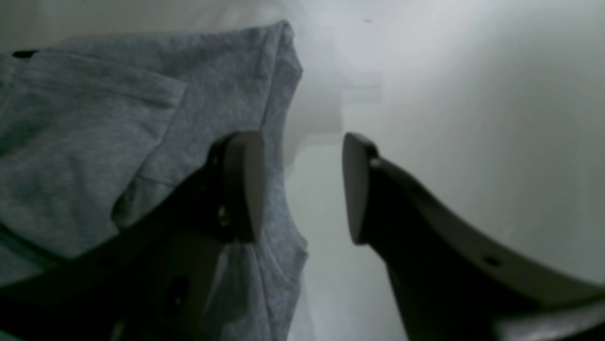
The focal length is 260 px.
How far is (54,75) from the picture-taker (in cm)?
18.0

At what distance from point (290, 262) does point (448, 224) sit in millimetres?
147

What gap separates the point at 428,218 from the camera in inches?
2.56

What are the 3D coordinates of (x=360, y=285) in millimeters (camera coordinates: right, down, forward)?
(47, 92, 209)

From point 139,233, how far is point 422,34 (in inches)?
9.97

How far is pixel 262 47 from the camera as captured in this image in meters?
0.192

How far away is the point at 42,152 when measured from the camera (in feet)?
0.571

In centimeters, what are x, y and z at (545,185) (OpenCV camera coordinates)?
(21.8, 1.3, 23.0)

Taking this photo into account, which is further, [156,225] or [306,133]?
[306,133]

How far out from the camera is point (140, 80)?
7.32 inches

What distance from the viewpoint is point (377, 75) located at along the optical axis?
0.217 metres

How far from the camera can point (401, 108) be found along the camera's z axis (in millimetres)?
218

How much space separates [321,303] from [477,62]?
24.6cm

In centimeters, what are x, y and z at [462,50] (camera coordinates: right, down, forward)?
(14.1, -10.6, 22.7)

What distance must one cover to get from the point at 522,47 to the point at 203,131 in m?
0.288

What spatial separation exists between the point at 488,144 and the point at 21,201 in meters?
0.357

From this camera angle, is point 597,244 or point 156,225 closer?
point 156,225

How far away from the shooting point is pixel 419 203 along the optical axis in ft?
0.231

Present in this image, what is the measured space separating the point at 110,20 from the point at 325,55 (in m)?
0.167

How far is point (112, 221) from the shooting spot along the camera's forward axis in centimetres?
16.1

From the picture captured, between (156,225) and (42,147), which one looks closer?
(156,225)
